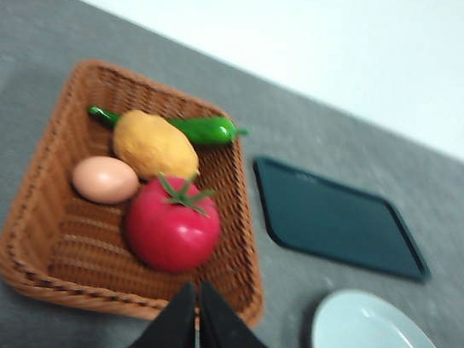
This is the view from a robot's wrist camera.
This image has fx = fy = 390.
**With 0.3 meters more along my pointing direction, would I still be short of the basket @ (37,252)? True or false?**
False.

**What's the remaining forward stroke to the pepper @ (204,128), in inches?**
12.9 inches.

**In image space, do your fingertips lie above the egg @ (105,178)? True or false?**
False.

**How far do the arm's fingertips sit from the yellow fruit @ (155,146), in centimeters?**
26.7 centimeters.

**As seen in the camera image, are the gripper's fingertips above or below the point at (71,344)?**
Above.

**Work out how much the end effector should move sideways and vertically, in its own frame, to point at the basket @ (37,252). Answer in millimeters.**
Left: 119 millimeters, down: 65 millimeters.

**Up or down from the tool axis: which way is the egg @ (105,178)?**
Down.

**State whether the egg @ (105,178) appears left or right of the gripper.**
Left.

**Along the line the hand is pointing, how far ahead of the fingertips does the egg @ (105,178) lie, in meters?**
0.223 meters.

